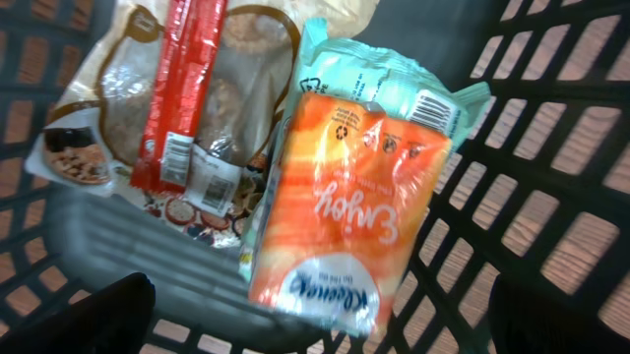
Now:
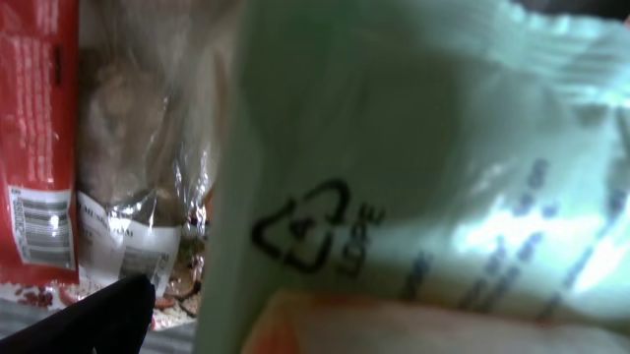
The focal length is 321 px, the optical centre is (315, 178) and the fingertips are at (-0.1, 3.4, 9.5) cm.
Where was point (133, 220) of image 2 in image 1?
[220, 159]
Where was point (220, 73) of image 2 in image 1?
[271, 84]
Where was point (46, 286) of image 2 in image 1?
[159, 205]
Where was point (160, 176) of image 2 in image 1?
[237, 137]
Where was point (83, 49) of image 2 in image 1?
[212, 71]
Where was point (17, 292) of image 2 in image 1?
[145, 205]
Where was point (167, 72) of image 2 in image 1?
[246, 85]
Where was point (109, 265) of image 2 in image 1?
[201, 187]
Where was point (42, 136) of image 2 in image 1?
[190, 107]
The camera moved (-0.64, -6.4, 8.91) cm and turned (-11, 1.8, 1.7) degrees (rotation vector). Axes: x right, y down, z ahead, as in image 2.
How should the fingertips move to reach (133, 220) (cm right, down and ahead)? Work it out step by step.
Match in image 1: (220, 159)
Lens distortion: small
Without the rotation = (220, 159) rotated by (11, -1.8, -1.7) degrees = (204, 98)
Disparity in y = 98 - 220 = -122 px
Pixels from centre = 98 - 178 = -80 px
Depth = (focal length * move down - pixels from centre * move ahead) / disparity = (321 * (-6.4) - (-80) * 8.91) / (-122) = (-2054.4 - (-712.8)) / (-122) = -1341.6 / (-122) = 11.0 cm
Right of the camera = (x - centre x) * depth / focal length = (133 - 315) * 11.0 / 321 = -6.2 cm
Down from the camera = (y - centre y) * depth / focal length = (220 - 178) * 11.0 / 321 = 1.4 cm
Offset = (right, down, depth) - fingertips = (-6.2, 1.4, 11.0) - (-0.1, 3.4, 9.5) = (-6.1, -2.0, 1.5) cm
Between the fingers? no
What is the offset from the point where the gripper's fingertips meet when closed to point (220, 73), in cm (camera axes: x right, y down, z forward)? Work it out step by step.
Match in image 1: (271, 84)
Lens distortion: small
Without the rotation = (271, 84) rotated by (11, -1.8, -1.7) degrees = (253, 13)
Disparity in y = 13 - 73 = -60 px
Pixels from centre = 13 - 178 = -165 px
Depth = (focal length * move down - pixels from centre * move ahead) / disparity = (321 * (-6.4) - (-165) * 8.91) / (-60) = (-2054.4 - (-1470.15)) / (-60) = -584.25 / (-60) = 9.7 cm
Right of the camera = (x - centre x) * depth / focal length = (220 - 315) * 9.7 / 321 = -2.9 cm
Down from the camera = (y - centre y) * depth / focal length = (73 - 178) * 9.7 / 321 = -3.2 cm
Offset = (right, down, depth) - fingertips = (-2.9, -3.2, 9.7) - (-0.1, 3.4, 9.5) = (-2.8, -6.6, 0.2) cm
Between the fingers? no
